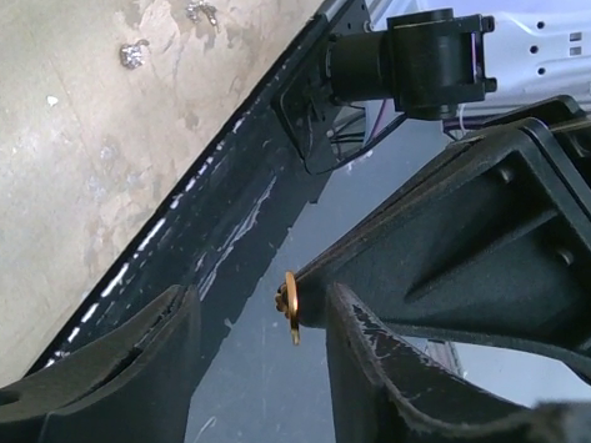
Prompt: Say the depth of the point at x=519, y=242. A rough figure will do. Reply in plain English.
Response: The camera is separated from the point at x=519, y=242 by 16 cm.

Prompt: How far does the point at x=299, y=3 lie from the point of view of this shot? A rough figure will do. Reply in plain English.
Response: The range from the camera to the point at x=299, y=3 is 48 cm.

Prompt: Tell me the distance from the viewpoint to the point at x=4, y=281. A rough figure will do. Reply in plain English.
Response: The distance between the lens and the point at x=4, y=281 is 27 cm.

Prompt: Estimate the distance between the camera and the point at x=526, y=184. A rough figure will do. Reply in plain English.
Response: In camera coordinates, the point at x=526, y=184 has a depth of 15 cm.

Prompt: Let me know the depth of the point at x=352, y=202. A rough figure will do. Reply in plain English.
Response: The image puts the point at x=352, y=202 at a depth of 58 cm.

Prompt: Depth reading at the point at x=175, y=58? A rough figure will do. Reply in plain English.
Response: The depth of the point at x=175, y=58 is 36 cm.

Prompt: What is the direct line distance between the point at x=175, y=58 and the point at x=299, y=3? A rough figure will do. Reply in plain English.
Response: Between the point at x=175, y=58 and the point at x=299, y=3, the distance is 17 cm.

